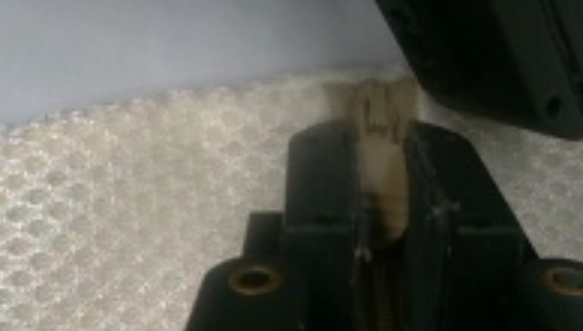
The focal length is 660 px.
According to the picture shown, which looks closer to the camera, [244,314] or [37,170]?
[244,314]

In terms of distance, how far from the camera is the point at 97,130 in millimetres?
119

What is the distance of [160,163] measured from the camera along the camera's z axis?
0.384 feet

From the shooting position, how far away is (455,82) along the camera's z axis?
95 mm

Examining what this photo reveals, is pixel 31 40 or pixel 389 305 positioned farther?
pixel 31 40

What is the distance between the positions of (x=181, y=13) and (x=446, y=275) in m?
0.080

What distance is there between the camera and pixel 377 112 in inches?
3.97

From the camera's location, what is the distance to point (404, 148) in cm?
9.4

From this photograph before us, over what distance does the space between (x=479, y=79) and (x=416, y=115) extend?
0.041 feet

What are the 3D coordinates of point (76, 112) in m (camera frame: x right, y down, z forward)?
(-0.040, -0.010, 0.121)

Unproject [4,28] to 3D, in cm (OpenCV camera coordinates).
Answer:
(-5.6, -2.7, 12.7)

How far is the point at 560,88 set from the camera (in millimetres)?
90

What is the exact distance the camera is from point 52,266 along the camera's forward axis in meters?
0.113

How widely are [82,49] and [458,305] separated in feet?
0.290

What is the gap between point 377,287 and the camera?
91mm

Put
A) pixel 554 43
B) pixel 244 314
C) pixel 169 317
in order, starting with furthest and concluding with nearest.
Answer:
pixel 169 317 > pixel 554 43 > pixel 244 314

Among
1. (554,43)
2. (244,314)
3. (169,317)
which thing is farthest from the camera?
(169,317)

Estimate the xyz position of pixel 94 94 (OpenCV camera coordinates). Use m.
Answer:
(-0.037, -0.013, 0.123)

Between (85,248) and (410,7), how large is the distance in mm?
68

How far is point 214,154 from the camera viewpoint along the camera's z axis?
11.7 centimetres

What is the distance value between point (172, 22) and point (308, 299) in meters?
0.076

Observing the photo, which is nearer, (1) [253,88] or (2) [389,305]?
(2) [389,305]
